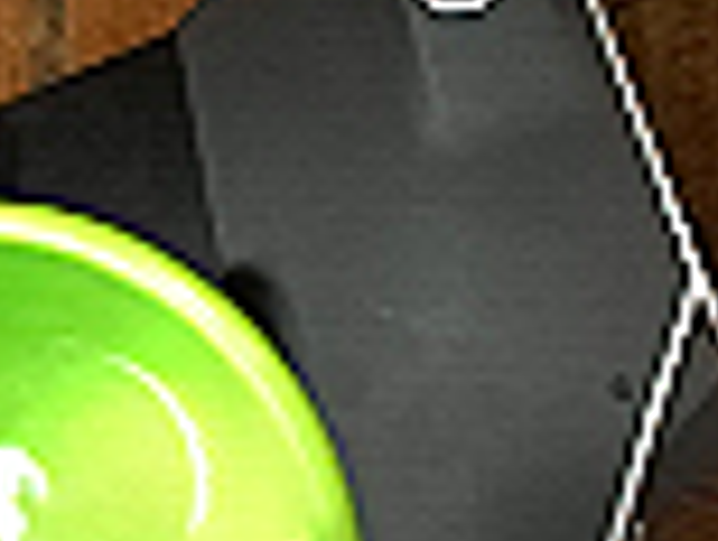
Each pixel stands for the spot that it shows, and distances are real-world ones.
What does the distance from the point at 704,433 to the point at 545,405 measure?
70mm

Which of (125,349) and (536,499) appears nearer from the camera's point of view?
(125,349)

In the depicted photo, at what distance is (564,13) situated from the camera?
0.44m

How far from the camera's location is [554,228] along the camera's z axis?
43.6 centimetres

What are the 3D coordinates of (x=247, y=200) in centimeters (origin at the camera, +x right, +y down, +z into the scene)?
(-6.5, -4.1, 48.3)

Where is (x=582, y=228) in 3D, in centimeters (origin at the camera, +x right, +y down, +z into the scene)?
(10.5, -2.1, 43.2)

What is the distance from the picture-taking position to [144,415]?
15.4cm

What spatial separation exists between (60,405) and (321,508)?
5.4 centimetres

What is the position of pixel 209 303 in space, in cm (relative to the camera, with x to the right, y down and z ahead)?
(-2.4, 0.5, 13.4)

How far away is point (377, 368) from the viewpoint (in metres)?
0.45

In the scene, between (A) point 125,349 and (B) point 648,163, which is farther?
(B) point 648,163

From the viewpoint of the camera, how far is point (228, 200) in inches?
19.13

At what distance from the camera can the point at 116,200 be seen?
0.54m

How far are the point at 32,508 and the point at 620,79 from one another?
1.193 feet

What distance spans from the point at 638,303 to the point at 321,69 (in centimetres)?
20.3

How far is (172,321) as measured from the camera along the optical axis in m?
0.14

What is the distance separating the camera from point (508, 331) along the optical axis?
43.6cm

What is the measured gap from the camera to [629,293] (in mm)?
422

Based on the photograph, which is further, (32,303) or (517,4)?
(517,4)

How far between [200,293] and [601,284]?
32.3 cm

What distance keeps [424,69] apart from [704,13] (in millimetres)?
336
